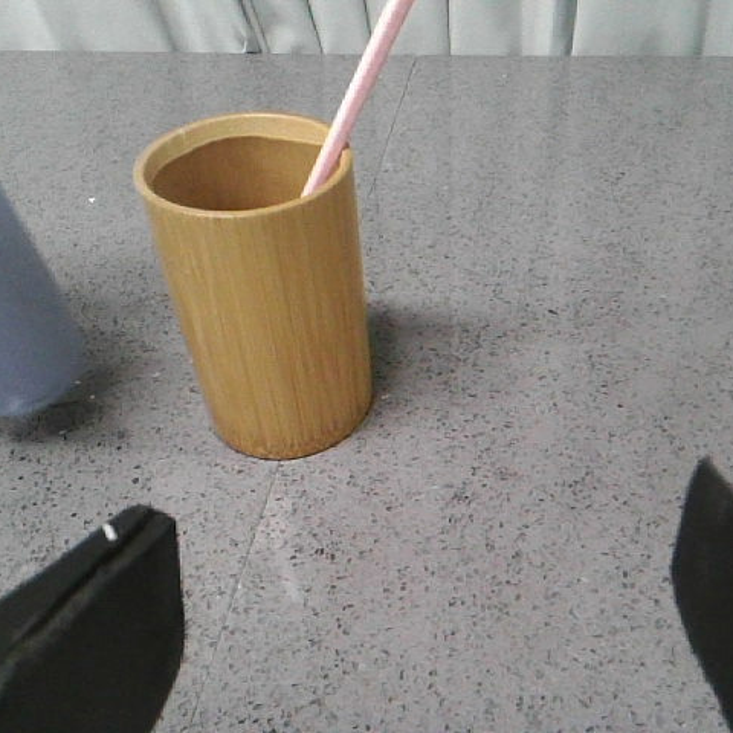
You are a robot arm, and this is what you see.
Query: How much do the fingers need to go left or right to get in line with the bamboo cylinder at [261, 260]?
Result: My estimate is 5.7 centimetres left.
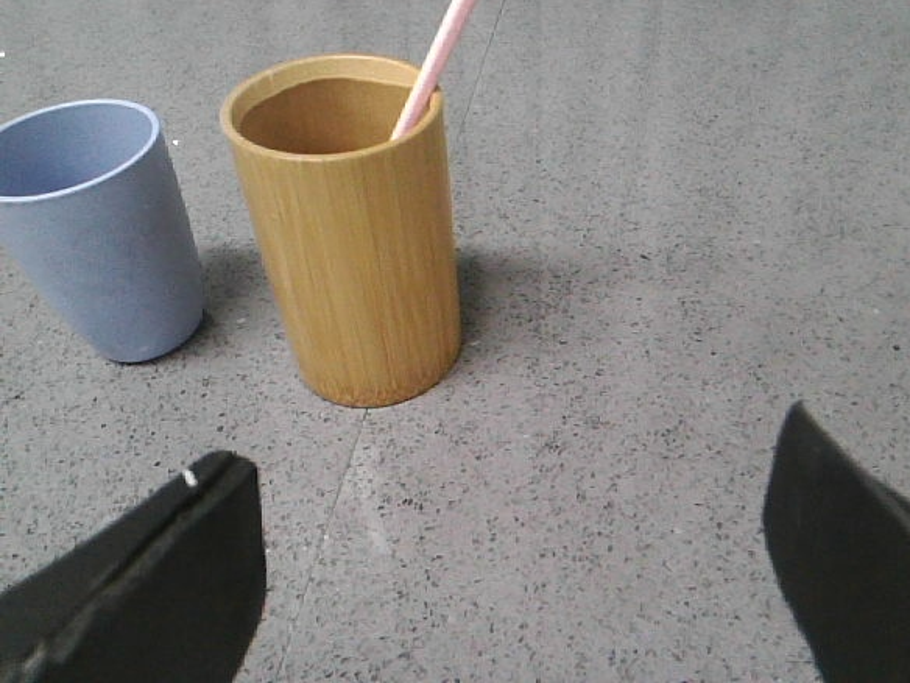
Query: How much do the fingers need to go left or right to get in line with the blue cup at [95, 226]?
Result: My estimate is 16.3 centimetres left.
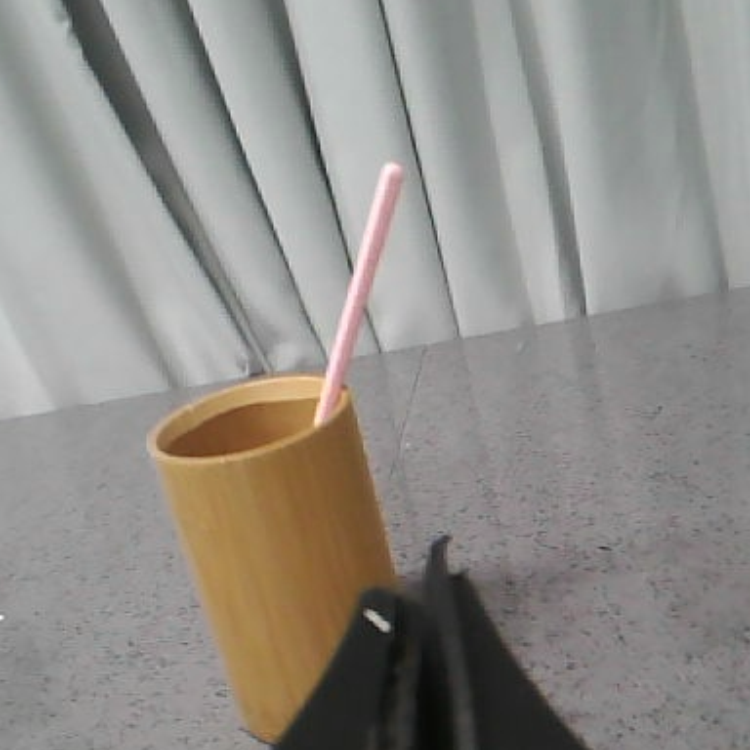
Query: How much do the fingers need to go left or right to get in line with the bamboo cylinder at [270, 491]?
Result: My estimate is 5.2 centimetres left.
